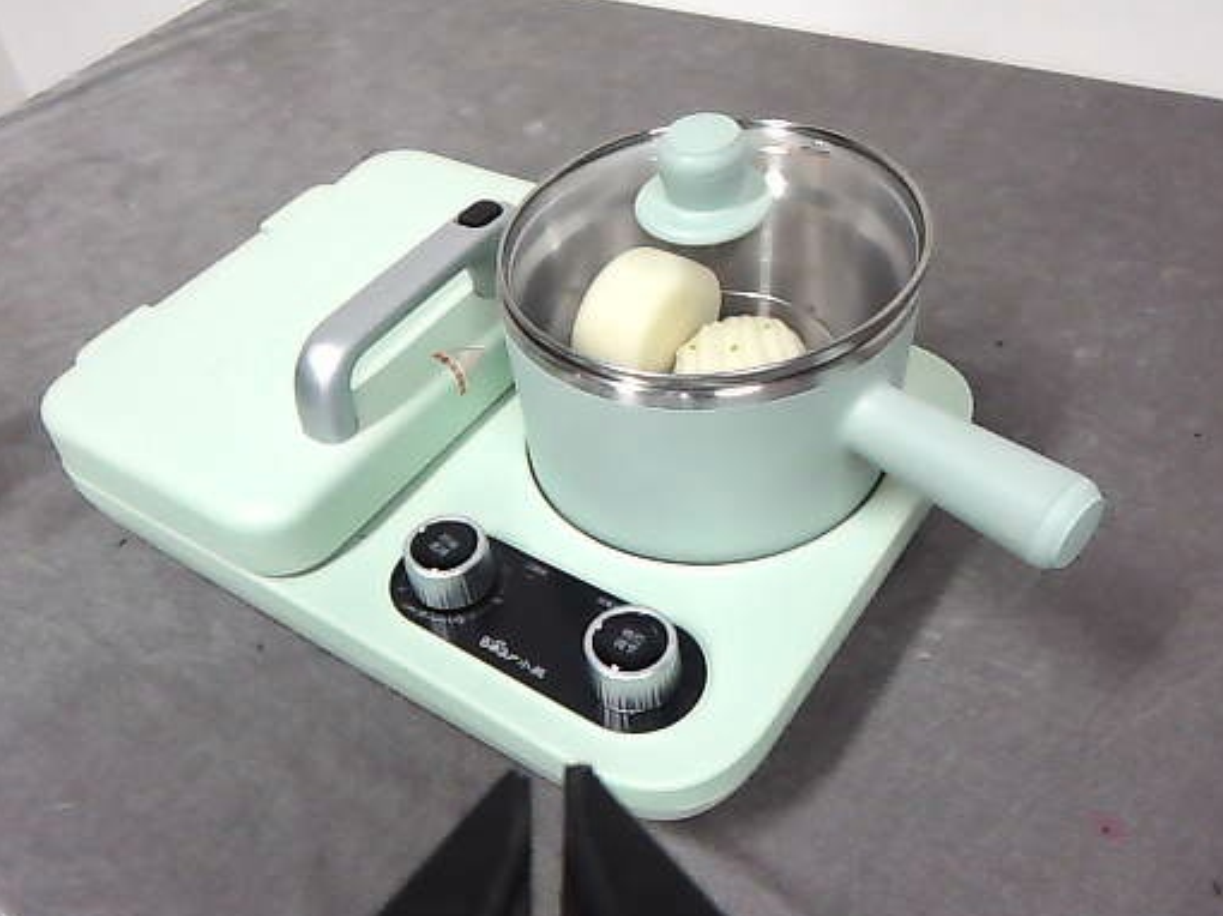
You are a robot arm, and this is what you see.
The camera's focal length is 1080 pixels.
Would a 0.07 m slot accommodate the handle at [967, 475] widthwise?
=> yes
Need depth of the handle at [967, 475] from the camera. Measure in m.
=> 0.346 m
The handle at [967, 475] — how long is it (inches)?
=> 3.4 in
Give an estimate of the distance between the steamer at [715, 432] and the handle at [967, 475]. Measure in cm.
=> 8.1 cm
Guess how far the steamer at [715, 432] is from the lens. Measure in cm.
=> 36.4 cm
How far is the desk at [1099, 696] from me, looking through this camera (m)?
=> 0.420 m
